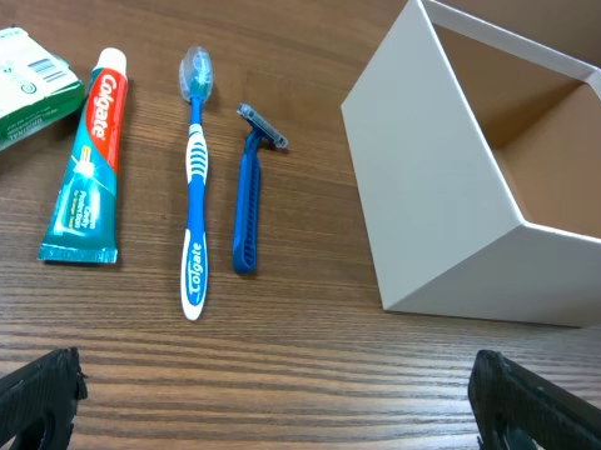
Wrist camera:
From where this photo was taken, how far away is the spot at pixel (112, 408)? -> 0.165 metres
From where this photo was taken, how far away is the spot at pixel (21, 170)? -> 0.202 metres
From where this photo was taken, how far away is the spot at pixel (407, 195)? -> 0.251 metres
